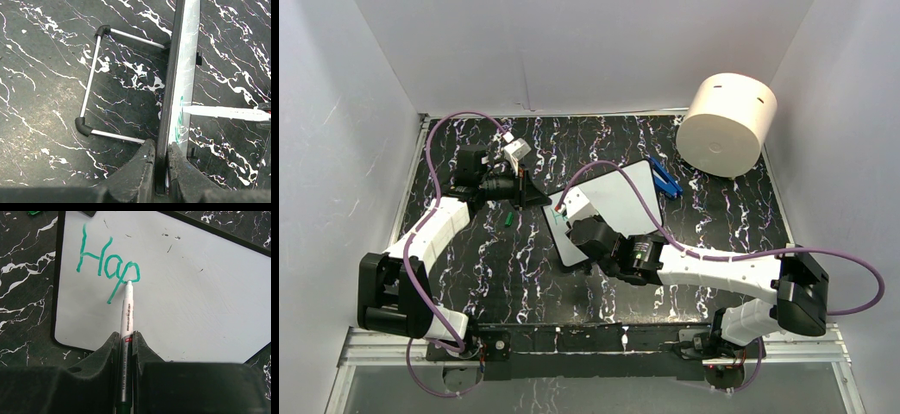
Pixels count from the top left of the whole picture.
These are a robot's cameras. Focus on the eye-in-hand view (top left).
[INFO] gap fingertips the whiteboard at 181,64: 5 cm
